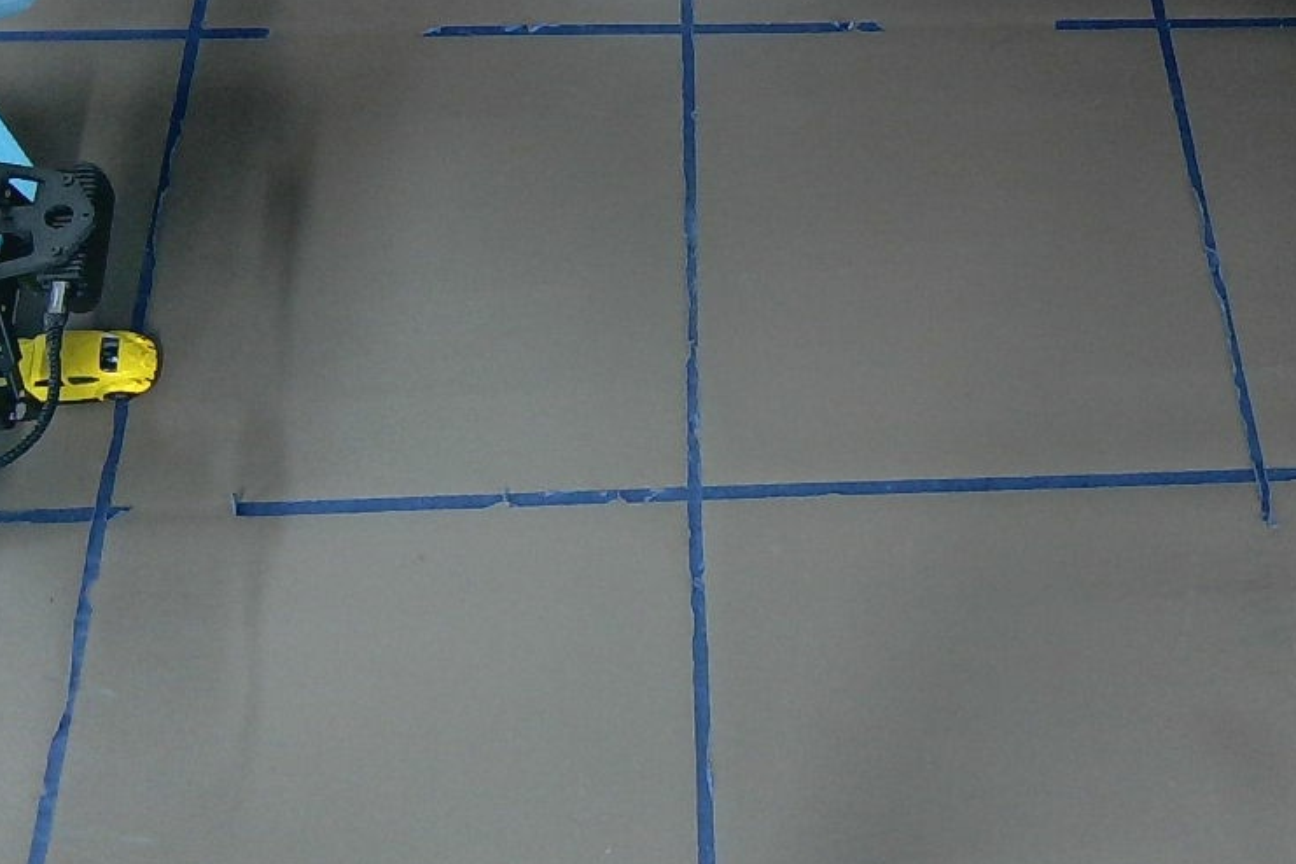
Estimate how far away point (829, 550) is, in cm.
81.9
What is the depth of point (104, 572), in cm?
79.8
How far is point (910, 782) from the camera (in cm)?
76.1
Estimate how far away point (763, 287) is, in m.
0.899
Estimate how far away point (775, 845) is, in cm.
74.7
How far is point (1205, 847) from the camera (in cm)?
75.3
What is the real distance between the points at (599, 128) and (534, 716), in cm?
44.7
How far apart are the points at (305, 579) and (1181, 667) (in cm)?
58.4
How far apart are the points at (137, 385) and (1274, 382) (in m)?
0.811
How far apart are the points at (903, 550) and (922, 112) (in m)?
0.359
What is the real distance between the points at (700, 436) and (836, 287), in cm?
15.5
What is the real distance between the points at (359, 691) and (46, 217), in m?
0.340
